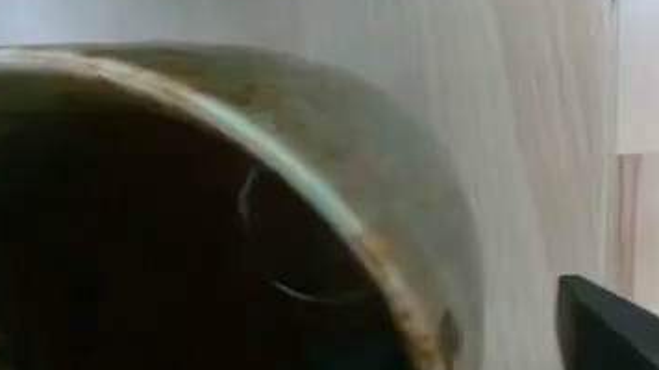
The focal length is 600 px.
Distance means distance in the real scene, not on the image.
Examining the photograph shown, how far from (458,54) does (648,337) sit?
0.110m

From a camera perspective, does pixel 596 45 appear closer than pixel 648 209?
Yes

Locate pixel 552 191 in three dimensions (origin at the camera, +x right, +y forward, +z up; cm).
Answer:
(6.5, 16.7, -0.2)

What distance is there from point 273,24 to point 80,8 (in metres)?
0.061

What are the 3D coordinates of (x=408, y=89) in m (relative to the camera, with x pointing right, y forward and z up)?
(0.023, 0.173, 0.027)

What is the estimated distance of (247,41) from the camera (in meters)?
0.183

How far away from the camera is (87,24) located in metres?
0.197

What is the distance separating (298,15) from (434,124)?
50 millimetres

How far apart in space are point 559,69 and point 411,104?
0.043 meters

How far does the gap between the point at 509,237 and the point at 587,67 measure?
5.4cm

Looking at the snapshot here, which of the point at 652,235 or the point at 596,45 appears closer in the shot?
the point at 596,45

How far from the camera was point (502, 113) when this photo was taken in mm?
166

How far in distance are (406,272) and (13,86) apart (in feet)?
0.180

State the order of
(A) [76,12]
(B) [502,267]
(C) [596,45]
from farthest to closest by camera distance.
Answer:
(A) [76,12] > (B) [502,267] > (C) [596,45]

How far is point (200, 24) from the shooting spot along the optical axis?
0.611 feet

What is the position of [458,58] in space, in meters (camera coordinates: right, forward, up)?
(0.036, 0.167, 0.036)

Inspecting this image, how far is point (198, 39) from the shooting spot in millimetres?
187

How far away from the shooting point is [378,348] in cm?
7.5

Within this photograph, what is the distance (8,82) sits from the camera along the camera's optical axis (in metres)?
0.080

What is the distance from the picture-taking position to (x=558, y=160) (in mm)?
165

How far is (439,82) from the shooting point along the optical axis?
169mm

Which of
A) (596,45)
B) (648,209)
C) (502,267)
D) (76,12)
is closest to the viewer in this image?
(596,45)

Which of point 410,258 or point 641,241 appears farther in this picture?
point 641,241
